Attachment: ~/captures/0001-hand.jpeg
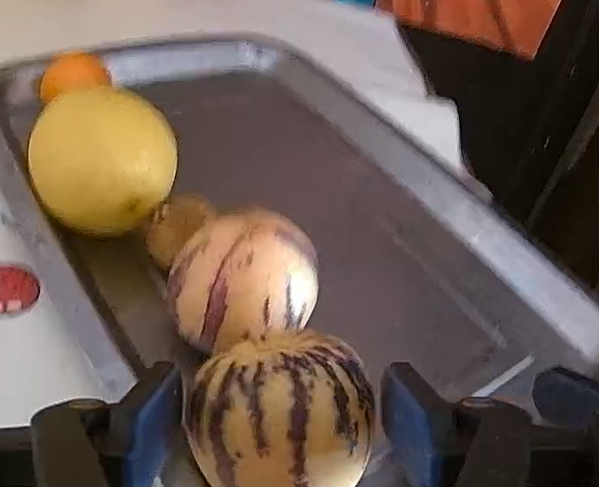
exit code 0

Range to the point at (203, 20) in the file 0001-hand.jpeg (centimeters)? About 44.4 cm from the camera.
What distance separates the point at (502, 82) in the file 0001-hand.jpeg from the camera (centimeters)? Looks like 96.7 cm.
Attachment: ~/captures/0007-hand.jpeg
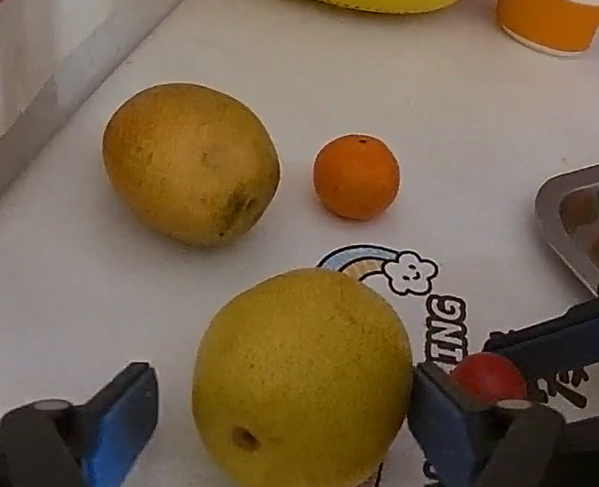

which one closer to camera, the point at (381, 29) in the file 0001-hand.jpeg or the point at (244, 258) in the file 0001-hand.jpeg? That would be the point at (244, 258) in the file 0001-hand.jpeg.
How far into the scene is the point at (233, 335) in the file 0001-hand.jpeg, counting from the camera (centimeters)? Roughly 19.1 cm.
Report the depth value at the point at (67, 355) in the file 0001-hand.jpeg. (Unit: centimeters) I'd estimate 19.4 cm.
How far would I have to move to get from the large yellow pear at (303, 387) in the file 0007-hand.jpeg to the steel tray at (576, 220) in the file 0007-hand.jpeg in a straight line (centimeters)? I get 18.5 cm.
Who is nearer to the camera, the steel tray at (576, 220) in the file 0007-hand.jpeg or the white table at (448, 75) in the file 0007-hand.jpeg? The steel tray is nearer.
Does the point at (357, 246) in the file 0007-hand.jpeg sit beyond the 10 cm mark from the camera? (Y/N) Y.
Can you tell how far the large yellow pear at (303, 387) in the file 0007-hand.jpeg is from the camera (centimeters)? The depth is 12.9 cm.
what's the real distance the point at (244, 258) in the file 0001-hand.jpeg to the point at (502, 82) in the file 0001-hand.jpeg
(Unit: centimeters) Estimated: 89.0 cm.
